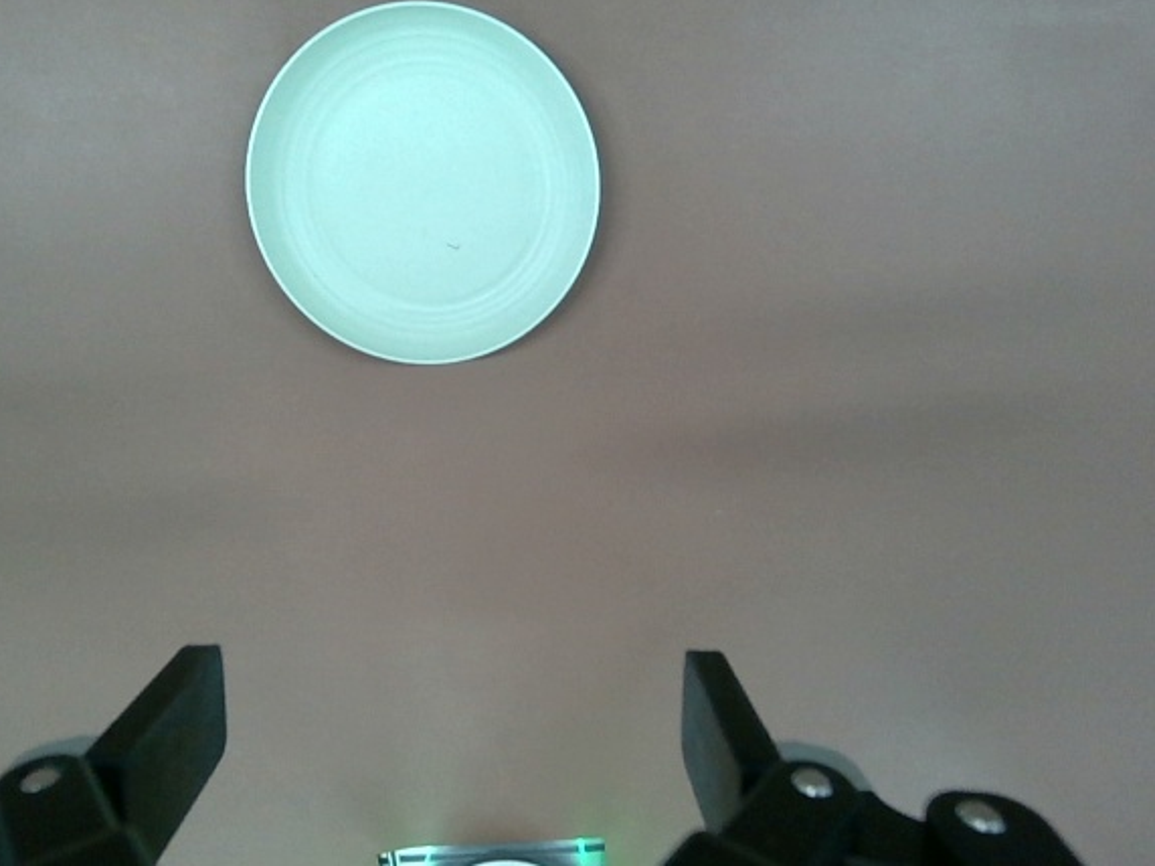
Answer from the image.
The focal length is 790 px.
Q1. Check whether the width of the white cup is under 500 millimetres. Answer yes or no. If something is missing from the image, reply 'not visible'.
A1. not visible

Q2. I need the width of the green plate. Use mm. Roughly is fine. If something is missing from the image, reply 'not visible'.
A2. roughly 227 millimetres

